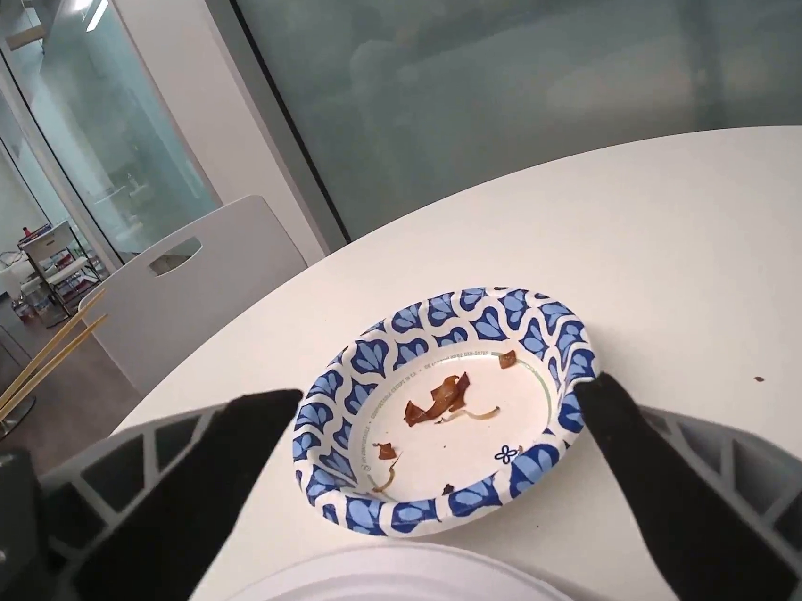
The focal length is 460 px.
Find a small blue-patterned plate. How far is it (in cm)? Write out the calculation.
Pixel: (380, 475)
Opposite edges: (299, 483), (587, 339)
Apparent size = sqrt((587 - 299)**2 + (483 - 339)**2) = 322 px
Physical size ~ 17.1 cm
Depth = focal length * physical size / apparent size = 460 * 17.1 / 322 = 24.4 cm
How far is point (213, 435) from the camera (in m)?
0.084
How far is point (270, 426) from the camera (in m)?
0.098
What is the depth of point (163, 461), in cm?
7.5
